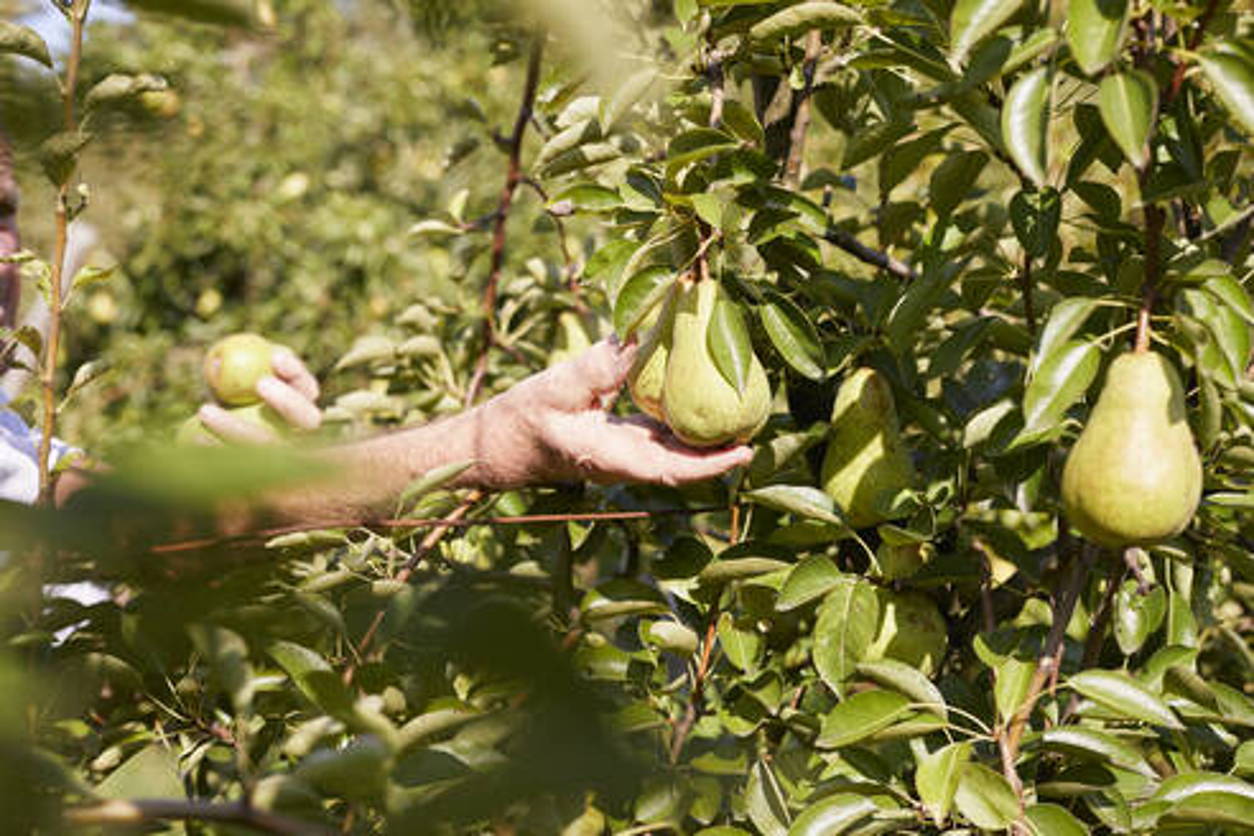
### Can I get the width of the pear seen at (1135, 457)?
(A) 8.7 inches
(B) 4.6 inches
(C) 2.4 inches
(C) 2.4 inches

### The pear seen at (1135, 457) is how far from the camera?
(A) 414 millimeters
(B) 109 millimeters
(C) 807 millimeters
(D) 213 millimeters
(C) 807 millimeters

